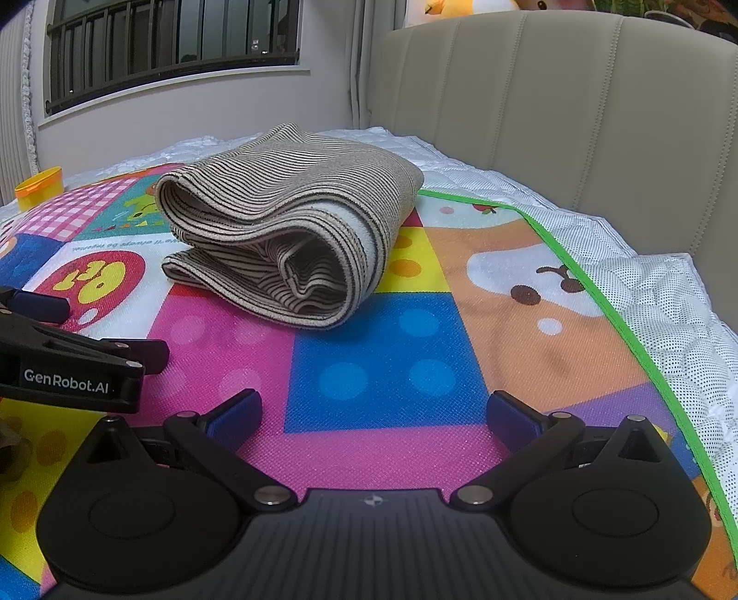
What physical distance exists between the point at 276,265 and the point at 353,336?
0.06 metres

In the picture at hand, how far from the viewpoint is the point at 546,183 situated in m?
0.44

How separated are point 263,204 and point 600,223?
387 millimetres

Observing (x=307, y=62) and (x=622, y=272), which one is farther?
(x=307, y=62)

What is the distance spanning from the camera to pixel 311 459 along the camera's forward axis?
0.417 feet

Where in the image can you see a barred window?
[170, 41]

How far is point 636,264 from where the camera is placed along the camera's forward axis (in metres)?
0.27

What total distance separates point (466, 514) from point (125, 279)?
26.8 centimetres

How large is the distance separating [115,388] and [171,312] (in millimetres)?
107

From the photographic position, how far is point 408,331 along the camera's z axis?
0.19 meters

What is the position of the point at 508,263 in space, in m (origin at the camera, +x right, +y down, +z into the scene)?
(0.105, -0.037, 0.247)

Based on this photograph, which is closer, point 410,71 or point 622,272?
point 622,272

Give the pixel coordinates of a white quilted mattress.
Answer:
(668, 295)

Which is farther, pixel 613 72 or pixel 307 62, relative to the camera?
pixel 307 62

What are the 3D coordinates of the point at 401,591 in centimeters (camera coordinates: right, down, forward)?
(0.4, 3.8, 3.5)

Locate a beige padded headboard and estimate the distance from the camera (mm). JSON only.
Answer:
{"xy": [576, 106], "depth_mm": 352}

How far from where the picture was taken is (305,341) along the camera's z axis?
0.18 meters

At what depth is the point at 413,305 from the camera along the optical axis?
0.21 meters

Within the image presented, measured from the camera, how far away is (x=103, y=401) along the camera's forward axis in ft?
0.29

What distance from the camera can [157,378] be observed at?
15.5 cm
